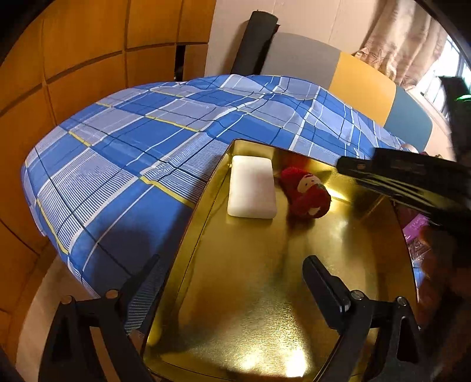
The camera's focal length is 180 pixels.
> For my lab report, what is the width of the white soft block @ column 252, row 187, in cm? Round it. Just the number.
6
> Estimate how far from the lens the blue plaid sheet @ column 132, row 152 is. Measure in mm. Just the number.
269
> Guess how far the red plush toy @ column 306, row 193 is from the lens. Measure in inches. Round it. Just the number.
8
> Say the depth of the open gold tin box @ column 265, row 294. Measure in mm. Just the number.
163
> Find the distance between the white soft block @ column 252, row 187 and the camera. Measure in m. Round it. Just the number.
0.22
